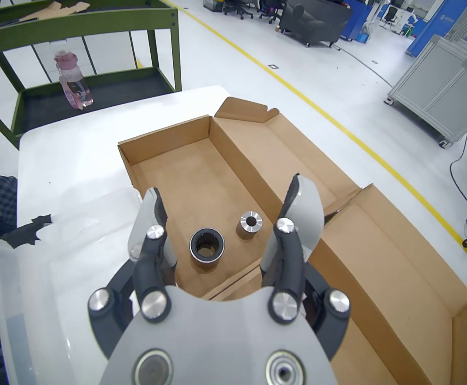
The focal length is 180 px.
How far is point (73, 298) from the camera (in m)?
0.260
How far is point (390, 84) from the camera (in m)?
2.404
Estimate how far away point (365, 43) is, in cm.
336.3
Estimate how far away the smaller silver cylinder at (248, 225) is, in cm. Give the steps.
Real size ~ 3.7 cm
Edge pixels: (240, 218), (257, 232)
Size in pixels = sqrt((257 - 240)**2 + (232 - 218)**2) = 22 px
Distance = focal length * real size / size in pixels = 180 * 3.7 / 22 = 30.3 cm
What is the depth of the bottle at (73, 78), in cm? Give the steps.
Real size ~ 8.7 cm
Edge pixels: (61, 83), (83, 75)
Size in pixels = sqrt((83 - 61)**2 + (83 - 75)**2) = 23 px
Distance = focal length * real size / size in pixels = 180 * 8.7 / 23 = 68.1 cm
